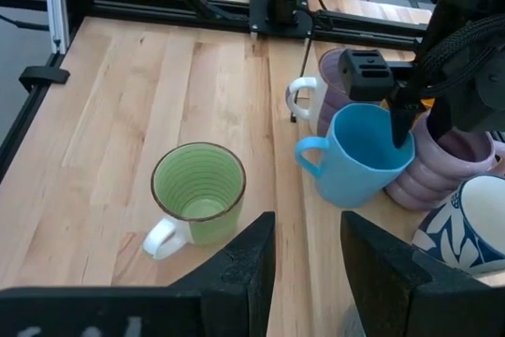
The in-plane displacement between the gripper axis and the white patterned mug near (485,233) amounts to 162 mm right and 85 mm down.
The gap between the jaw tips and the ribbed purple mug near (329,99) is about 260 mm.
The light green mug near (198,174) lies to the gripper's left.
Seen from the wrist camera, the bright blue mug near (339,173) is offset from the fingertips by 49 mm right.
Along the tool axis, the bright blue mug near (339,173) sits beyond the tool tip by 199 mm.
